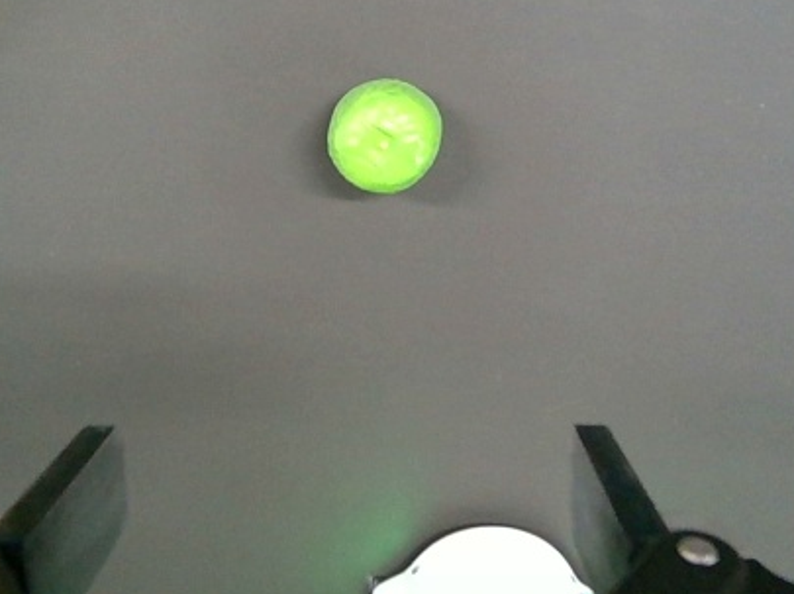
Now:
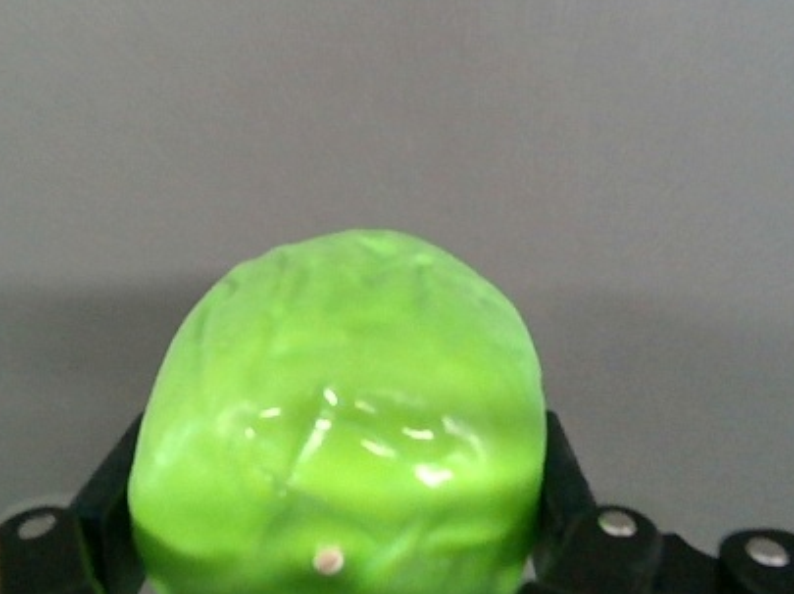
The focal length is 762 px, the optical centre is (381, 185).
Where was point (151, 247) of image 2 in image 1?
[242, 11]
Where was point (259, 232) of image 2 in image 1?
[302, 2]
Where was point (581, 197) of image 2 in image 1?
out of view
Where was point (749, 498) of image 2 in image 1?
[567, 157]
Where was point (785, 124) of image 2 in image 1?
out of view
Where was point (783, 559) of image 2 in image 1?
on the gripper
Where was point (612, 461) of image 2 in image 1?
[493, 135]
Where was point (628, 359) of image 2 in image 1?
[503, 77]
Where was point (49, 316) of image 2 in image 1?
[184, 50]
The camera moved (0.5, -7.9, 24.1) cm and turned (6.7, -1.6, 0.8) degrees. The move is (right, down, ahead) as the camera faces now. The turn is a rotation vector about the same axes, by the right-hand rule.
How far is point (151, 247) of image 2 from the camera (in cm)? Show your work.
Match in image 1: (242, 11)
Lens distortion: small
With the camera's turn undone = (242, 11) rotated by (-6.7, 1.6, -0.8) degrees = (265, 105)
Shift in y = 105 - 247 = -142 px
Pixels from centre = 105 - 185 = -80 px
Depth = (focal length × move down - pixels from centre × move ahead) / shift = (762 × (-7.9) - (-80) × 24.1) / (-142) = (-6019.8 - (-1928)) / (-142) = -4091.8 / (-142) = 28.8 cm
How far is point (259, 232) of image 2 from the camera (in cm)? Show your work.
Match in image 1: (302, 2)
Lens distortion: small
With the camera's turn undone = (302, 2) rotated by (-6.7, 1.6, -0.8) degrees = (323, 95)
Shift in y = 95 - 232 = -137 px
Pixels from centre = 95 - 185 = -90 px
Depth = (focal length × move down - pixels from centre × move ahead) / shift = (762 × (-7.9) - (-90) × 24.1) / (-137) = (-6019.8 - (-2169)) / (-137) = -3850.8 / (-137) = 28.1 cm
